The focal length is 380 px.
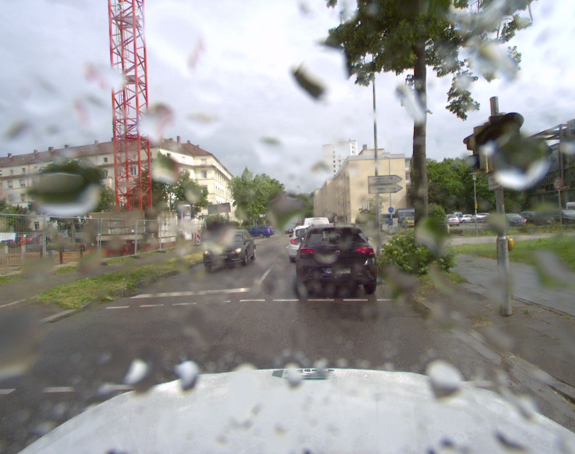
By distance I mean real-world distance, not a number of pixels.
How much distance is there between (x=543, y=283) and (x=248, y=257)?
10.6 metres

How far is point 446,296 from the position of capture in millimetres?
7408

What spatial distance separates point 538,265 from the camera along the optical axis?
32.9 ft

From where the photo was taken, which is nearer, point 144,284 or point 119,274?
point 144,284

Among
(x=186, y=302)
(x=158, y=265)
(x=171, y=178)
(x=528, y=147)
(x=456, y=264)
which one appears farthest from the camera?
(x=171, y=178)

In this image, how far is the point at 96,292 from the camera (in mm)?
9199

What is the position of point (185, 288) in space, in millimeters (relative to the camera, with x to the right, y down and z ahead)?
(-2757, 1623, 10288)

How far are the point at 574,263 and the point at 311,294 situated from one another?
22.6ft

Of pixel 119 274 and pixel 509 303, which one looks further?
pixel 119 274

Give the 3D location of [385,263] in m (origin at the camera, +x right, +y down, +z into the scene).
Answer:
(2.59, 0.95, 9.95)

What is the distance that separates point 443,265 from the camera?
9.39m

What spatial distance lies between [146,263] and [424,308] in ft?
40.0

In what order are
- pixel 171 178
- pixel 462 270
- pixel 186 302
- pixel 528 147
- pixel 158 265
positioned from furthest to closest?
1. pixel 171 178
2. pixel 158 265
3. pixel 462 270
4. pixel 186 302
5. pixel 528 147

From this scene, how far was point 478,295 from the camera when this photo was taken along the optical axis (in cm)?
691

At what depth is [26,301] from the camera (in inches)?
327

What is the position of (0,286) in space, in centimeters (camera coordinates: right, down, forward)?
(-790, 162, 1066)

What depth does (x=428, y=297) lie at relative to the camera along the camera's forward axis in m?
7.55

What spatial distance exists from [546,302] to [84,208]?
45188 mm

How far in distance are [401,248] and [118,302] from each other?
274 inches

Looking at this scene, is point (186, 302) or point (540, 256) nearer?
point (186, 302)

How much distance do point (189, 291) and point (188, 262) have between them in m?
6.85

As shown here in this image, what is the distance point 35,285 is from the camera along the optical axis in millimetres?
10497

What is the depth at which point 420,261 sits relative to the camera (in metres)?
9.31
